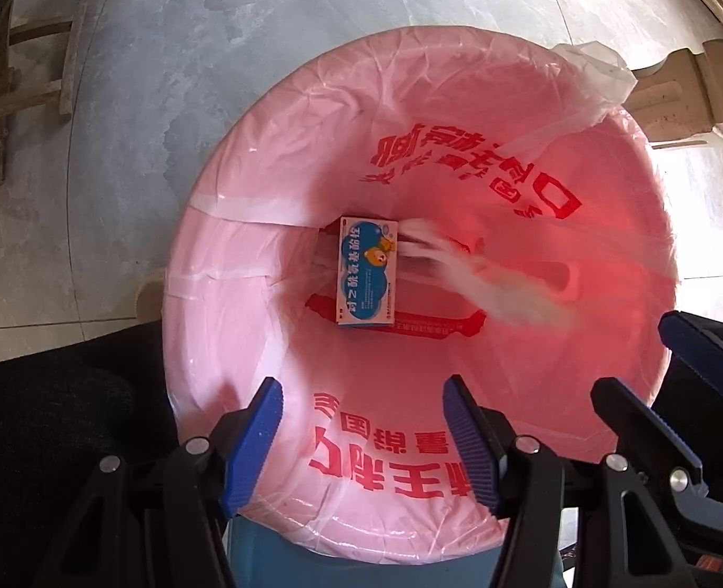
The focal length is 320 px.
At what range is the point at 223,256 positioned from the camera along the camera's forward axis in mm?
110

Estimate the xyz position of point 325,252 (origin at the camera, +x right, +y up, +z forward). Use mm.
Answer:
(-38, 45, 347)

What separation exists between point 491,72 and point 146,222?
406 millimetres

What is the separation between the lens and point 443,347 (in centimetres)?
32.9

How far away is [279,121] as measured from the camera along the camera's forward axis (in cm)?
8.7

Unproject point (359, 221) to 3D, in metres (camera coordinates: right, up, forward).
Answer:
(-0.002, 0.076, 0.332)

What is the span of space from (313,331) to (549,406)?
21.0 cm

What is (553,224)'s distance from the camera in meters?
0.197

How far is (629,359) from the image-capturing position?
0.486 ft

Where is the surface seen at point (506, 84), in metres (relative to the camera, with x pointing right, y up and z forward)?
(0.060, 0.087, 0.104)

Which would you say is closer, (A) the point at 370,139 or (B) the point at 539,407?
(A) the point at 370,139

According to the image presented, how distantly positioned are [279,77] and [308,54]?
4.7 cm

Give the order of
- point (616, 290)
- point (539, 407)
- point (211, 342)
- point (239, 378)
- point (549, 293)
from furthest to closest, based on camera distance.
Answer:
point (549, 293)
point (539, 407)
point (616, 290)
point (239, 378)
point (211, 342)

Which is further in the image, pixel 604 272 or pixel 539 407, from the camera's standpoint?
pixel 539 407

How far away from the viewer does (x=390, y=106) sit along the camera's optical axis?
0.390 ft

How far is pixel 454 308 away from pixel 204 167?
31.3 cm

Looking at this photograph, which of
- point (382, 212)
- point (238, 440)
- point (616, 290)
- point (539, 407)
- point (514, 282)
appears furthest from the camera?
point (382, 212)

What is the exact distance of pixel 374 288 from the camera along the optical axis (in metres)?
0.333

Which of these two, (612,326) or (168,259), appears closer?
(168,259)

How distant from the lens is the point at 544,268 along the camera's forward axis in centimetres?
23.2

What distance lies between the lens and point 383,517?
152 mm

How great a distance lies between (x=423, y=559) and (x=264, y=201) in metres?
0.195
